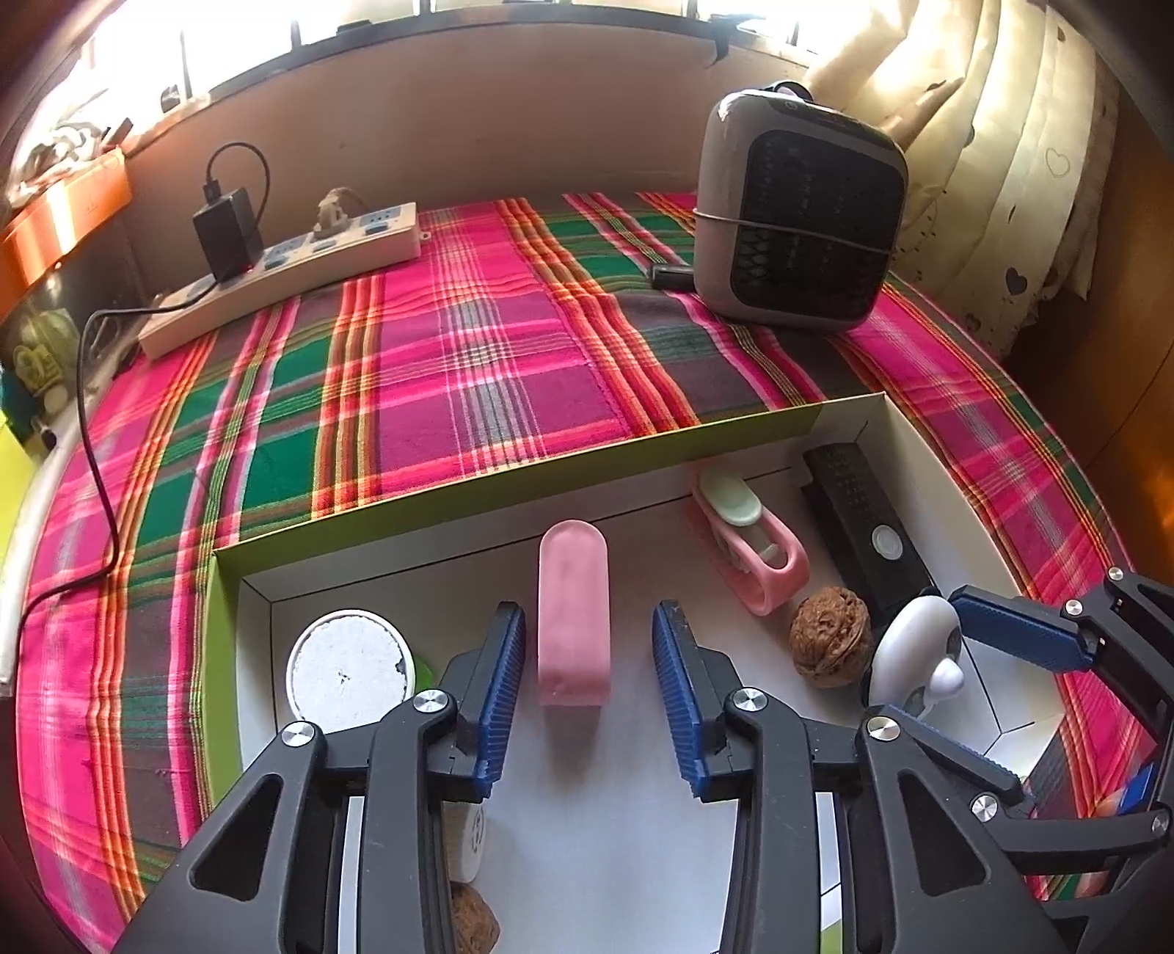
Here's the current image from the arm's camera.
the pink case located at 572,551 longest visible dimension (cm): 4.7
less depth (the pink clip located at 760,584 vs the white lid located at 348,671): white lid
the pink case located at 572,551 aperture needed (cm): 1.7
